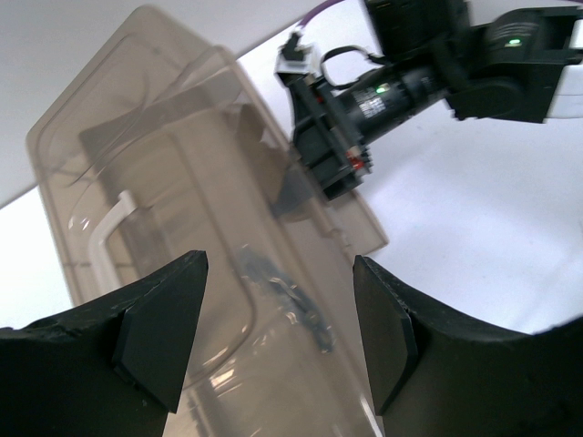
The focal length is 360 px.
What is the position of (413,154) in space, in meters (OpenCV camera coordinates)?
(0.203, -0.113, 0.592)

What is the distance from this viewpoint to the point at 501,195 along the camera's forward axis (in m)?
0.567

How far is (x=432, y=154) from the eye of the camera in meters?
0.594

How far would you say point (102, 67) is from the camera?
47.4cm

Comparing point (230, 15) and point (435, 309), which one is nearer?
point (435, 309)

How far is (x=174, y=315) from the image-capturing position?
11.1 centimetres

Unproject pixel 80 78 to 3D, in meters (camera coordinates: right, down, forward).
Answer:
(-0.283, -0.192, 0.469)

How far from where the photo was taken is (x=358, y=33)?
695 mm

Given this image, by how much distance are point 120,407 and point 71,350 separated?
0.086 feet

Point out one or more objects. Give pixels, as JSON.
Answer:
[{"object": "lid", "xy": [183, 182]}]

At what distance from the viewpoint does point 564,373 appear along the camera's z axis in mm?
37

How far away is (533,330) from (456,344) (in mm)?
548

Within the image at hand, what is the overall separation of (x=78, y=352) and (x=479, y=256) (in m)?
0.564

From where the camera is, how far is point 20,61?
15.31 inches

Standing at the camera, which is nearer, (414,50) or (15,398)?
(15,398)

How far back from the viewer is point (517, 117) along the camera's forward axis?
0.295 metres

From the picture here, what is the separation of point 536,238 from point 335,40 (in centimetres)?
50.0

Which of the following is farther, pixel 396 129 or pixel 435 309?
pixel 396 129
